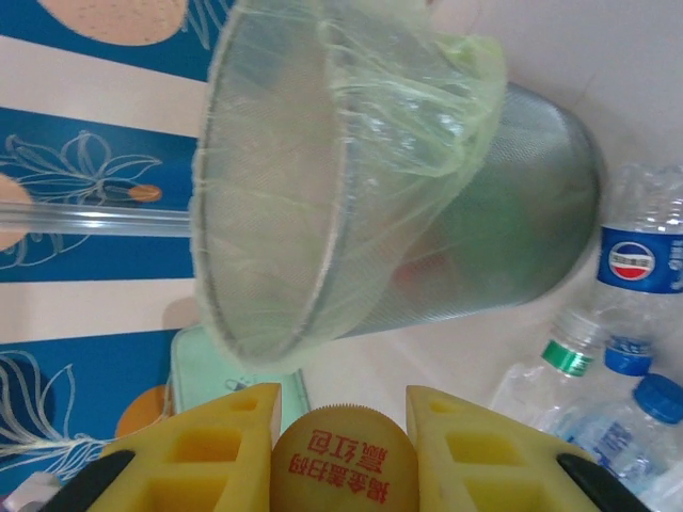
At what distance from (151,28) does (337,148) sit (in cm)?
46.2

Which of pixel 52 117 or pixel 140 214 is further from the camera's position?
pixel 140 214

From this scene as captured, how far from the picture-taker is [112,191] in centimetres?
79.2

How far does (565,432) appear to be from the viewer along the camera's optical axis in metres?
0.331

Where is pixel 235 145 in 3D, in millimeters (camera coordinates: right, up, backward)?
(-99, 105, -399)

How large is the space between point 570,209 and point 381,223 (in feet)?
0.646

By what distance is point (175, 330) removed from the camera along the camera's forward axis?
2.753 feet

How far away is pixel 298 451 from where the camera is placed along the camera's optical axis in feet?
0.248

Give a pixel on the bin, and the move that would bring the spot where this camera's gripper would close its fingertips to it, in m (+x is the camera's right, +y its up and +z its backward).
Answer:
(512, 245), offset (0.118, 0.041, -0.193)

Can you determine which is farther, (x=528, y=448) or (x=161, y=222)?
(x=161, y=222)

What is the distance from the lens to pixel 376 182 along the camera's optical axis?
19.0cm

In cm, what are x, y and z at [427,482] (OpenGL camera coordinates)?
(1.4, -3.5, -6.4)

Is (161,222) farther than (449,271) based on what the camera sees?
Yes

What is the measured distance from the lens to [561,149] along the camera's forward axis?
12.57 inches

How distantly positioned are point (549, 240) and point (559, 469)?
28.4 centimetres

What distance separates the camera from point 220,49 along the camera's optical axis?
342 mm

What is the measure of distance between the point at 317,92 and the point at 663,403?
36.7cm

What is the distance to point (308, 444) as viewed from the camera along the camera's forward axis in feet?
0.251
